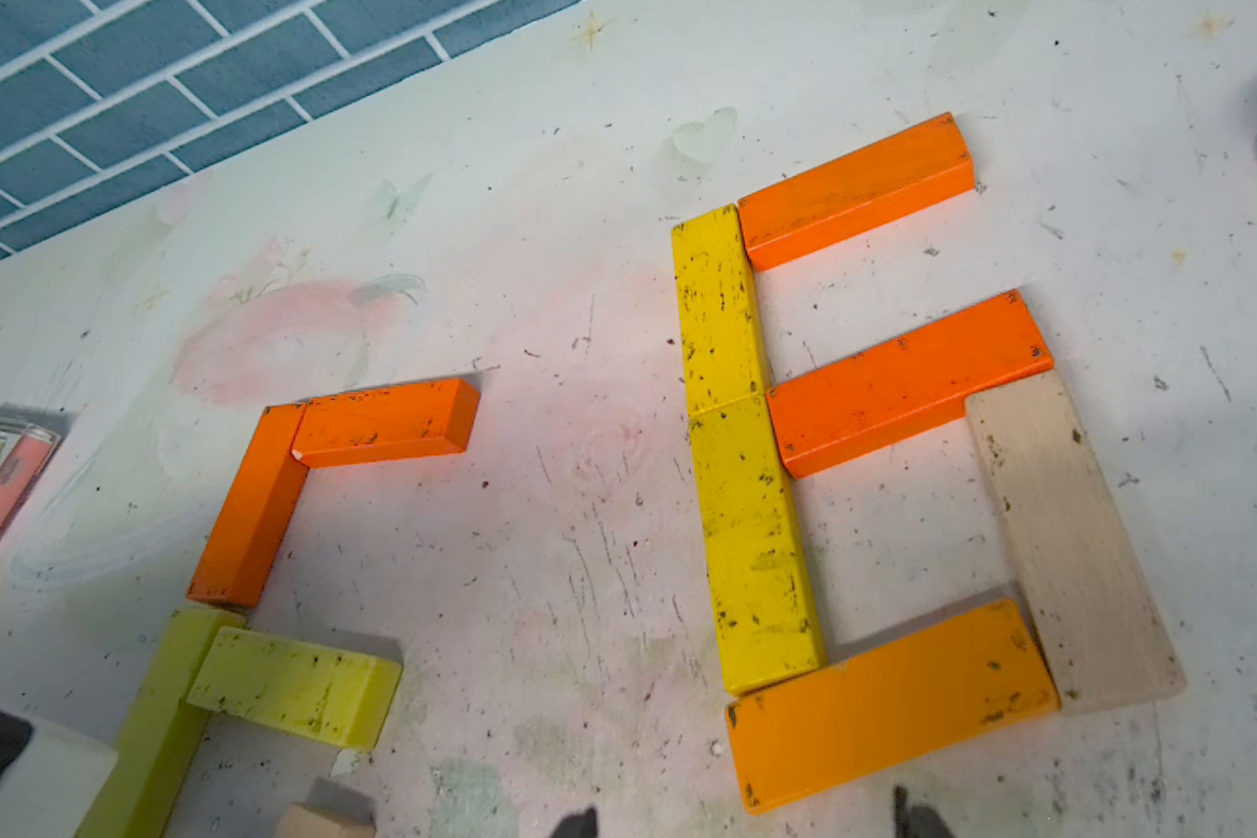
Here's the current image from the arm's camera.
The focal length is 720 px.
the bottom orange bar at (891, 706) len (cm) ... 8.7
